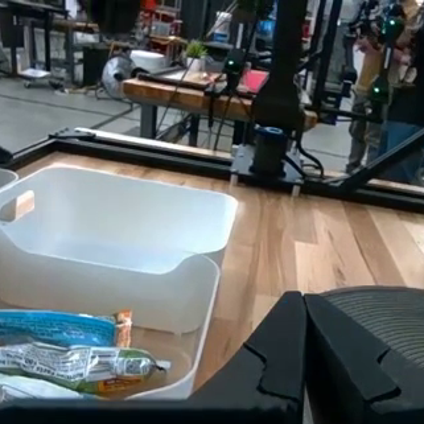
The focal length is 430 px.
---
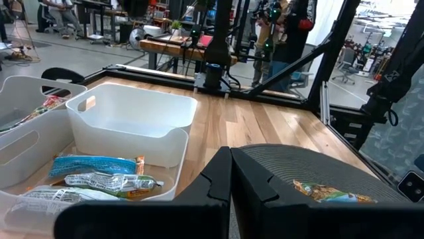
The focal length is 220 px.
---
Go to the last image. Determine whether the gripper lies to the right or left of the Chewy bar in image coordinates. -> right
